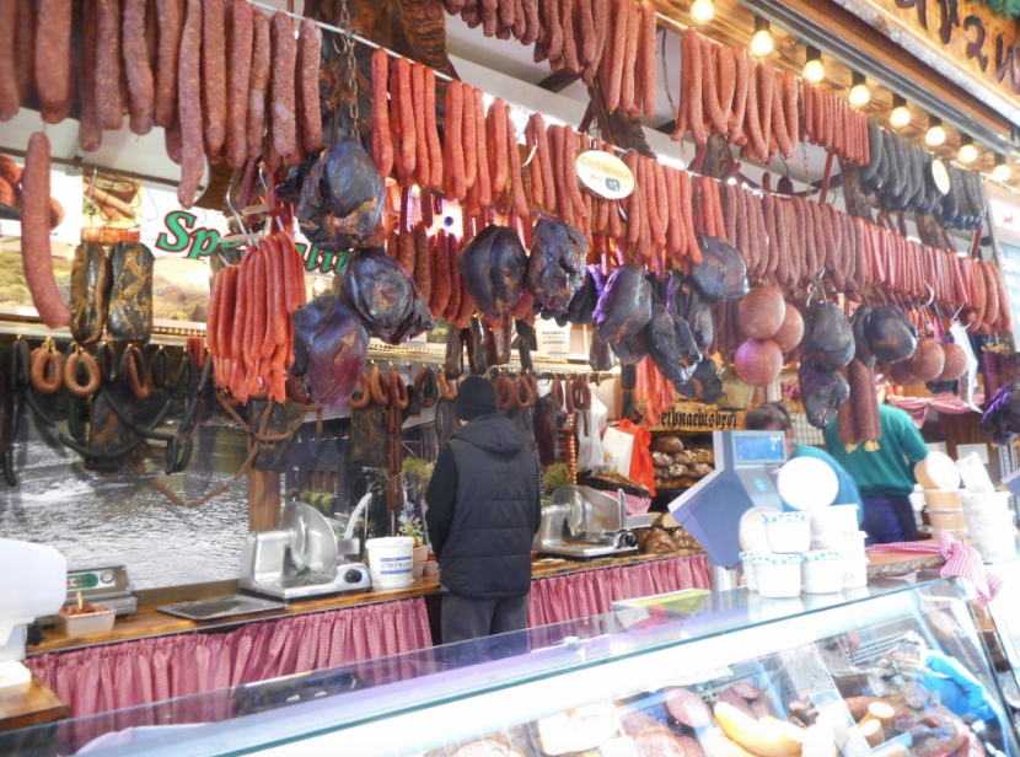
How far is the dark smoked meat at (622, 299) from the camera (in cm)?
311.1
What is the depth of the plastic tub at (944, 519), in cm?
321.7
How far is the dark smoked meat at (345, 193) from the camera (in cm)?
224.2
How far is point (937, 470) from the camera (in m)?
3.28
